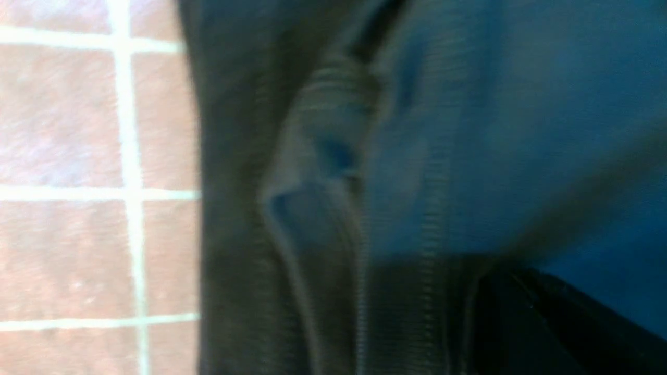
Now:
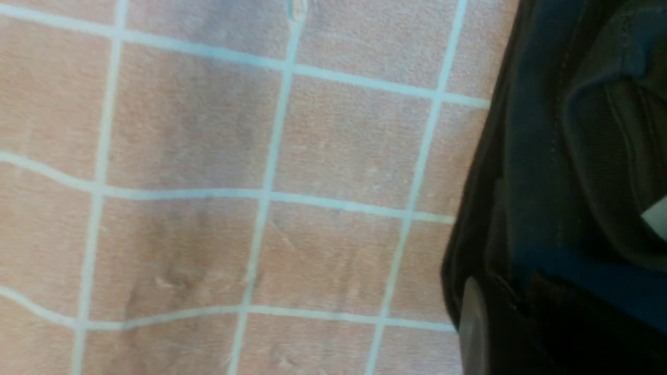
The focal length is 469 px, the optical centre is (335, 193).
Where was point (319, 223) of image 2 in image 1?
[34, 346]
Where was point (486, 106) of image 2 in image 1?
[199, 198]
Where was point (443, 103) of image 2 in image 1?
[142, 201]
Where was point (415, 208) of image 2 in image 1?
[146, 313]
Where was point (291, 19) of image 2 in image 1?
out of view
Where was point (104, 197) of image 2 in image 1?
out of view
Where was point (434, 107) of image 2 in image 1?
[132, 207]
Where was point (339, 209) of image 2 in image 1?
[52, 329]
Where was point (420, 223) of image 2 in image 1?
[159, 326]
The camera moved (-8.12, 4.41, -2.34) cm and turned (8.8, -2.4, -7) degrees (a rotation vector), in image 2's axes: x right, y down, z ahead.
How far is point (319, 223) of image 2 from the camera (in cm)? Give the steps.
Same point in image 1: (34, 346)
Lens distortion: small
With the camera's turn undone = (34, 346) rotated by (-8.8, 2.4, 7) degrees = (24, 386)
Parallax in x = 24 - 319 = -295 px
Pixels from centre = 24 - 335 = -311 px
Depth = (focal length * move right - pixels from centre * move ahead) / parallax = (469 * (-8.12) - (-311) * (-2.34)) / (-295) = (-3808.28 - 727.74) / (-295) = -4536.02 / (-295) = 15.4 cm
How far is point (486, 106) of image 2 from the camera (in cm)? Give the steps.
Same point in image 1: (199, 198)
Lens distortion: small
With the camera's turn undone = (199, 198) rotated by (-8.8, 2.4, 7) degrees = (215, 255)
Parallax in x = 215 - 486 = -271 px
Pixels from centre = 215 - 335 = -120 px
Depth = (focal length * move right - pixels from centre * move ahead) / parallax = (469 * (-8.12) - (-120) * (-2.34)) / (-271) = (-3808.28 - 280.8) / (-271) = -4089.08 / (-271) = 15.1 cm
